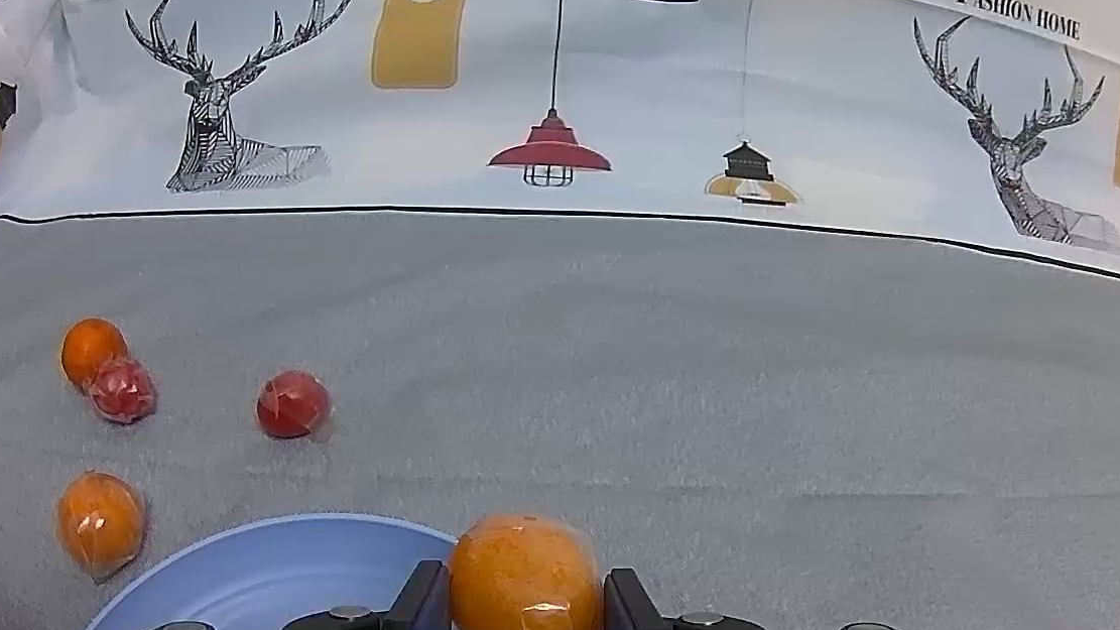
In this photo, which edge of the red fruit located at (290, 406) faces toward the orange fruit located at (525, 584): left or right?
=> right
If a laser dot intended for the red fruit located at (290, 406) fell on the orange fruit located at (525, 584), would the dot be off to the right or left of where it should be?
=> right
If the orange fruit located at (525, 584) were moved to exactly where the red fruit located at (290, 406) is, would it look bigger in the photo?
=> no
